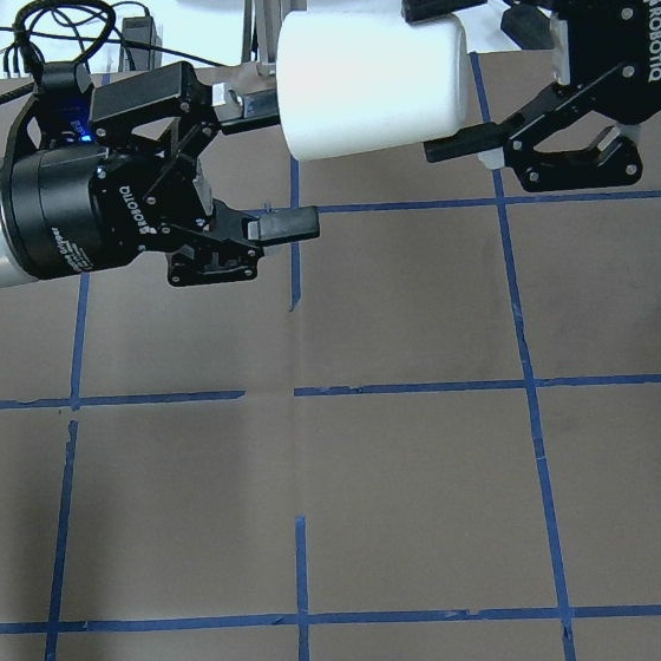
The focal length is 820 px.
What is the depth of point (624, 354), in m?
0.88
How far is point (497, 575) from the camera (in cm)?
79.5
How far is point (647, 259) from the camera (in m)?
0.93
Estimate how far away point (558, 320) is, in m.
0.90
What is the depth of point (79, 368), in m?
0.91
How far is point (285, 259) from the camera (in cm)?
95.1
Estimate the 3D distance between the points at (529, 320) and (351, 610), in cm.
37.4
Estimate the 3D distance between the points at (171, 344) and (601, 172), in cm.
57.7
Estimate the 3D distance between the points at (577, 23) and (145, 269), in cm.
65.1
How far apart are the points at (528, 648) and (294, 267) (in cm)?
47.6
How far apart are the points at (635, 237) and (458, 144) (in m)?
0.62
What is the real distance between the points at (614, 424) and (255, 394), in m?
0.37
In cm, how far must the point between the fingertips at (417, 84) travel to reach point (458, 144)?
3.6
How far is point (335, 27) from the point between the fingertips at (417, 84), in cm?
4.8
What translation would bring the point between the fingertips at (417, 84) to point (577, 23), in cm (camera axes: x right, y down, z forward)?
6.8, -1.6, -3.1
